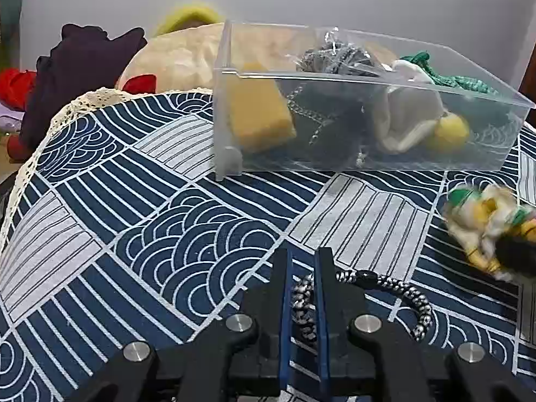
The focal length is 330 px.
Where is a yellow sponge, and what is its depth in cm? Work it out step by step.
Pixel: (260, 118)
Edge pixels: (228, 120), (286, 100)
Apparent size = √((286 − 228)² + (120 − 100)²) = 61 px
Physical size ≈ 3.6 cm
Depth = focal length × physical size ÷ apparent size = 330 × 3.6 ÷ 61 = 19.5 cm
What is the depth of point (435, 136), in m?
0.232
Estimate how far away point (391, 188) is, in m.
0.232
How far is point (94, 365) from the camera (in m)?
0.107
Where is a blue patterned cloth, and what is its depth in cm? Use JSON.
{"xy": [128, 244], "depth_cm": 16.4}
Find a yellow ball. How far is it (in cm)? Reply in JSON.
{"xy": [450, 134], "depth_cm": 23.3}
